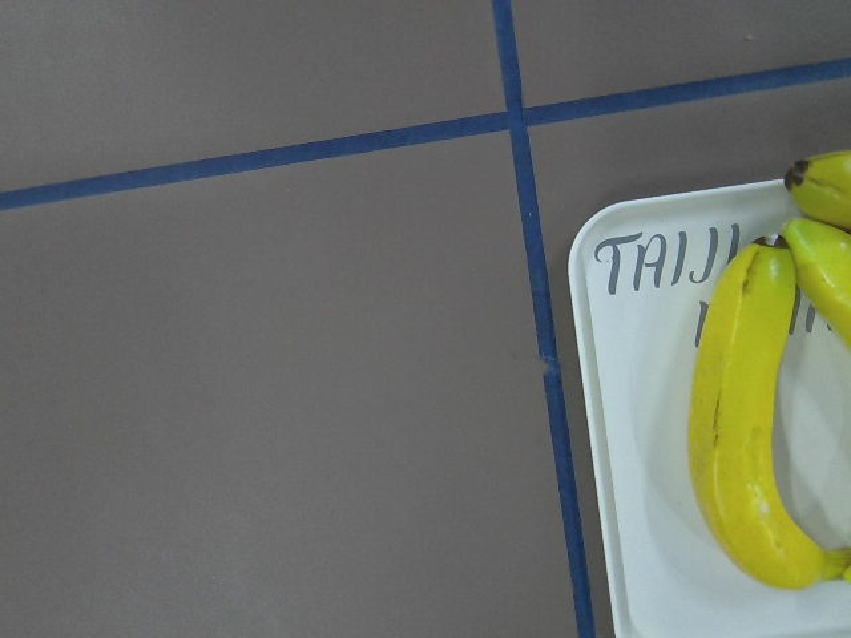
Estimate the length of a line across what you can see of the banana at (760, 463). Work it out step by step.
Actual span ≈ 17.1 cm
Edges: (723, 273), (785, 588)
Span in pixels = √((785 − 723)² + (588 − 273)²) = 321 px
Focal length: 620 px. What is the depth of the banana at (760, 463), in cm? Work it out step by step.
Depth = focal length × actual span ÷ span in pixels = 620 × 17.1 ÷ 321 = 33.0 cm
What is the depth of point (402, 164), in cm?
34.2
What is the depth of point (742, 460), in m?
0.32
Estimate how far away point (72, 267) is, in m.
0.35
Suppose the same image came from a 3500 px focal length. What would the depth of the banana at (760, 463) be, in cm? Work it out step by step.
Depth = focal length × actual span ÷ span in pixels = 3500 × 17.1 ÷ 321 = 186.4 cm
